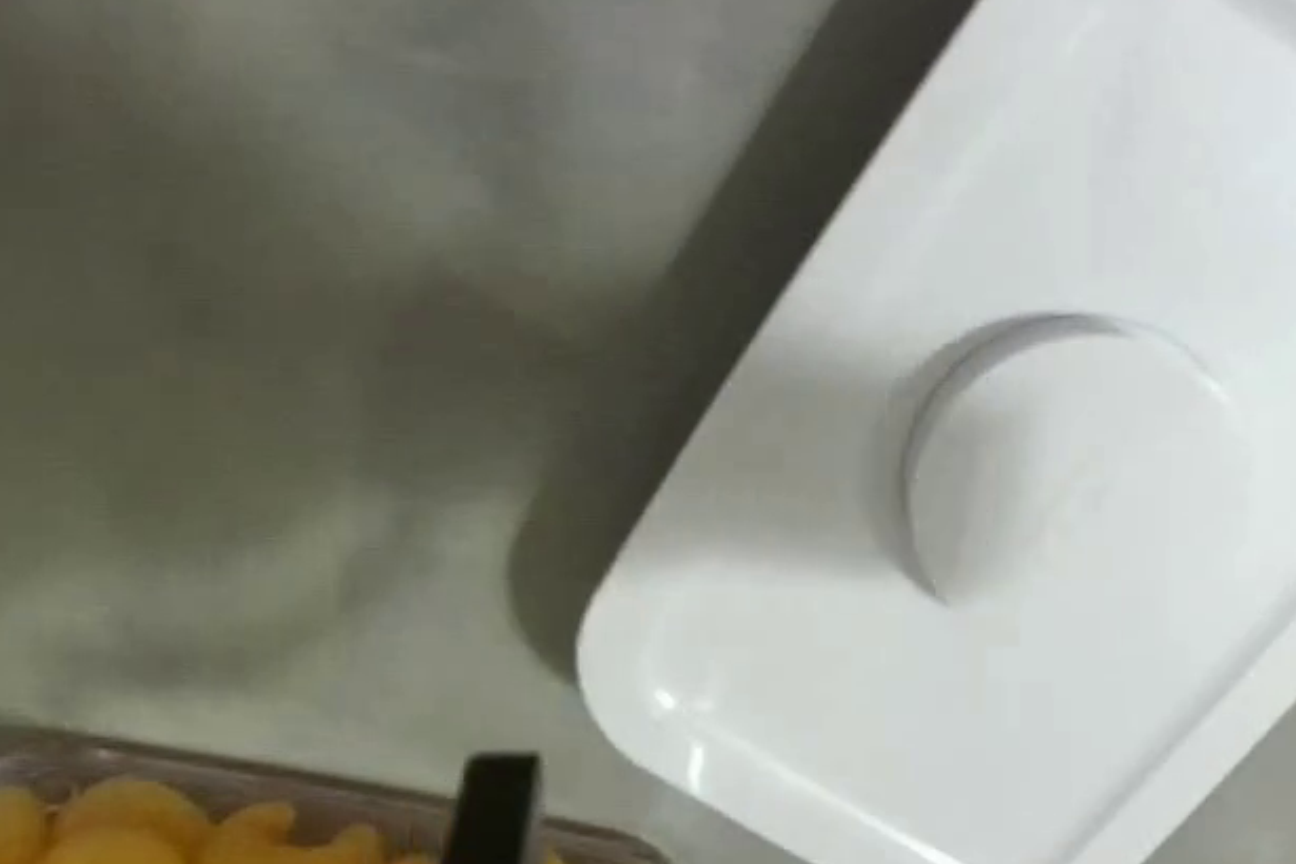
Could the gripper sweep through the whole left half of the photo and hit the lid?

no

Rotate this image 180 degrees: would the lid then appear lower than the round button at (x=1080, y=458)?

yes

